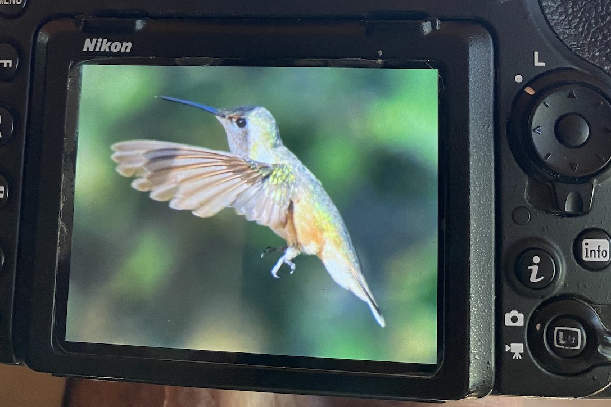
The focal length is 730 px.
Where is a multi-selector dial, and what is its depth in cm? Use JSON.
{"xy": [569, 136], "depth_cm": 12.5}
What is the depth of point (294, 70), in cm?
13.3
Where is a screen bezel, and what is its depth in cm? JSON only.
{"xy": [249, 50], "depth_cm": 13.4}
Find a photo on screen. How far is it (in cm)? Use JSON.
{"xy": [257, 211], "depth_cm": 13.3}
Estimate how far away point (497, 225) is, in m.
0.129
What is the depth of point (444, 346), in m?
0.127
